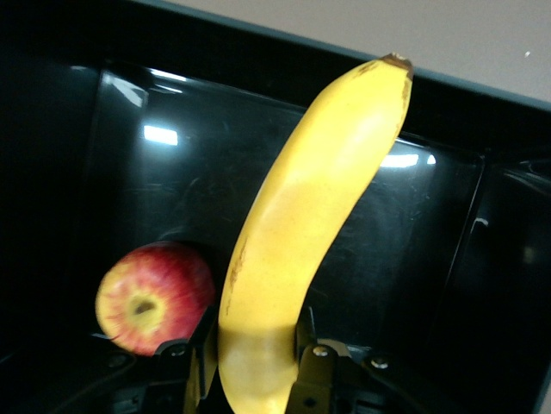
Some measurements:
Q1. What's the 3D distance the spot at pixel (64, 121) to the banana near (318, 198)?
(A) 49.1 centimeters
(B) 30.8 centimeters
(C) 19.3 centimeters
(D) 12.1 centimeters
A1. C

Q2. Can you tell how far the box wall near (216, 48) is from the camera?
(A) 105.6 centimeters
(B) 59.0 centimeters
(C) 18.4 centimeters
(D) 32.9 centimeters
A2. C

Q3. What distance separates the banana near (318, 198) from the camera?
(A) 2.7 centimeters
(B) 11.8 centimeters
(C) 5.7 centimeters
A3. B

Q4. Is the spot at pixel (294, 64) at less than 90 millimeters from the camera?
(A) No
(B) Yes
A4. A

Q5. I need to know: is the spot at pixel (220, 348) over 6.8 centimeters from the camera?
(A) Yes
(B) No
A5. A

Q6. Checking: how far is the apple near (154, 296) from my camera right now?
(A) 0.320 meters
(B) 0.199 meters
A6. B

